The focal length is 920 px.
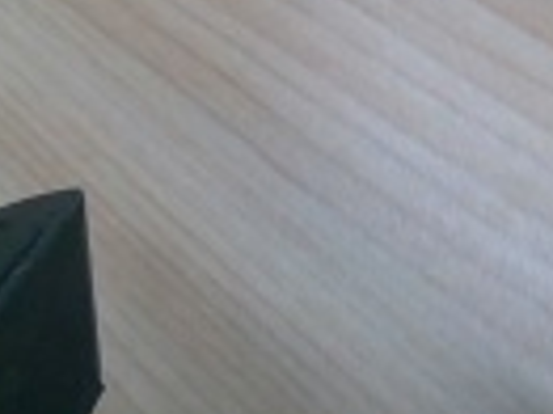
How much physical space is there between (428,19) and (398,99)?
0.054 ft

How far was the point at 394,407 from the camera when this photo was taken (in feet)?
0.40

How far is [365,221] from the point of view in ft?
0.44

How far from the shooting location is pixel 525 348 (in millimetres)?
126

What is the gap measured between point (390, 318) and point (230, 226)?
0.086 ft

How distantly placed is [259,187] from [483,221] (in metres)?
0.03

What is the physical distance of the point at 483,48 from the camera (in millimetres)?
146

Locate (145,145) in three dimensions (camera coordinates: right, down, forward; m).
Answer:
(-0.019, -0.009, 0.137)

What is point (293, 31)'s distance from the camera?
145 millimetres

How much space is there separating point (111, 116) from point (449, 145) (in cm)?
5.1

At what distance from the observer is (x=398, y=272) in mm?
130

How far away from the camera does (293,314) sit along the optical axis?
127mm

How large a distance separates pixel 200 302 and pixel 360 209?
1.05 inches

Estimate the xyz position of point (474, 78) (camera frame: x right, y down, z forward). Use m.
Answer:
(0.032, -0.021, 0.143)

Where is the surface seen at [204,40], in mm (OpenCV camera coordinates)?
(-11, -26, 144)

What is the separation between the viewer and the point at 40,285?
83 millimetres

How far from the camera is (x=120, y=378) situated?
0.404 ft
